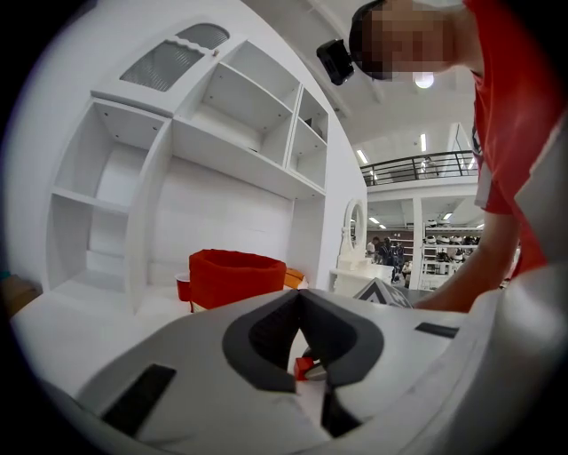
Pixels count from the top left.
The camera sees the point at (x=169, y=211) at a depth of 40 centimeters.
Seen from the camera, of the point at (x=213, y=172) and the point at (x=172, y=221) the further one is the point at (x=213, y=172).
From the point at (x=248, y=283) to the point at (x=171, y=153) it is 54 centimeters.
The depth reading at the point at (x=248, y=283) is 18 centimeters.
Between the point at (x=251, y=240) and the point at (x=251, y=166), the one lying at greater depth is the point at (x=251, y=240).
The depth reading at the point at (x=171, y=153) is 36 centimeters.
